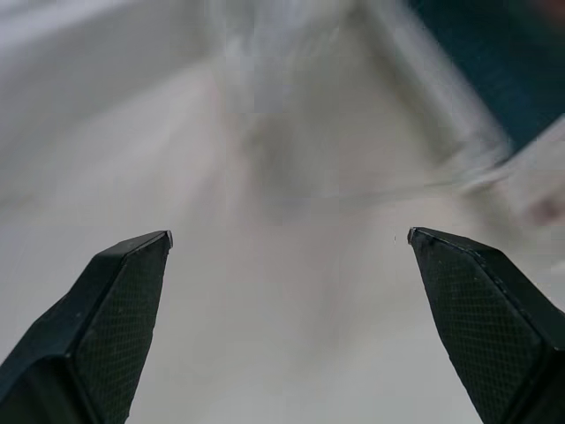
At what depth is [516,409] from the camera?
2.39 inches

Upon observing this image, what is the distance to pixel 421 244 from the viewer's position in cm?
9.7

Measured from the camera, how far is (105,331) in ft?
0.205

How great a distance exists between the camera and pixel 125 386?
0.069 m

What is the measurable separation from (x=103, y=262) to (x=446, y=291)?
0.078 meters

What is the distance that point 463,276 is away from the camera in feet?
0.247

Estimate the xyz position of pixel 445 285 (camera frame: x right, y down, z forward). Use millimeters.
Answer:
(41, 18, 84)

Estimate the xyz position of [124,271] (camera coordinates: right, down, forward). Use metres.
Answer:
(-0.031, 0.012, 0.071)

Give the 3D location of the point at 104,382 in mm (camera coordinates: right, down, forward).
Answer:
(-31, 31, 62)

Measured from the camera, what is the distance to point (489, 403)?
6.6 centimetres

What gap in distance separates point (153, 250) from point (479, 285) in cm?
7.5

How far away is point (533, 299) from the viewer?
2.40 inches

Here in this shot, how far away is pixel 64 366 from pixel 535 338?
76 millimetres

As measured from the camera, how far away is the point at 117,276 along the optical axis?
0.223ft

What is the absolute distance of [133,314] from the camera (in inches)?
2.94

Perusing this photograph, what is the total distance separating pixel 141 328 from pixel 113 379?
0.050 ft

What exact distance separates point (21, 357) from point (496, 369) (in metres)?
0.083
